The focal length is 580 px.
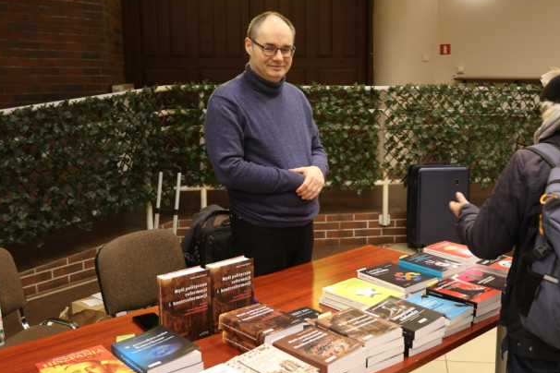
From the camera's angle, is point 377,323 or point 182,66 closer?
point 377,323

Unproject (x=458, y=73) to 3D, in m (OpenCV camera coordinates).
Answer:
(2.83, -1.79, 8.94)

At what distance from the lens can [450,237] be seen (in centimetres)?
496

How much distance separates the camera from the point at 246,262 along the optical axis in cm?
186

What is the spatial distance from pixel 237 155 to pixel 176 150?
3.01 m

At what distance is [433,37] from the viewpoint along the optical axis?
8802 millimetres

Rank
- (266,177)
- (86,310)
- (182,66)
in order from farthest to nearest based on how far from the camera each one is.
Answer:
1. (182,66)
2. (86,310)
3. (266,177)

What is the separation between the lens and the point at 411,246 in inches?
203

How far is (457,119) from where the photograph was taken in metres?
5.49

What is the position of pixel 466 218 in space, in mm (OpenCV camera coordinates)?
(577, 99, 1752)

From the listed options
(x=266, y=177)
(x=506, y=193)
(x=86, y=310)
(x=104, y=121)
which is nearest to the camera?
(x=506, y=193)

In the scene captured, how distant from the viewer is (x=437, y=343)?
1.71 m

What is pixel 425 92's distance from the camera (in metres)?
5.42

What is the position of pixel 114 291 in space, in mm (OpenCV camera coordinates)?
(-679, 434, 2468)

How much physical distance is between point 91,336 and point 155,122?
358 cm

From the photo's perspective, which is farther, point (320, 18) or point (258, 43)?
point (320, 18)

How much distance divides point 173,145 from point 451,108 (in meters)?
2.67

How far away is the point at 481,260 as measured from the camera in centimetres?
231

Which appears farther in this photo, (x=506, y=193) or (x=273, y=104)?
(x=273, y=104)

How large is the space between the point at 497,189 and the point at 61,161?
3.56 meters

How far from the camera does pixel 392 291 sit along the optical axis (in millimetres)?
1971

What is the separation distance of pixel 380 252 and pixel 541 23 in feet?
23.9

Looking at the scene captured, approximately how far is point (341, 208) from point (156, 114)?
6.34ft
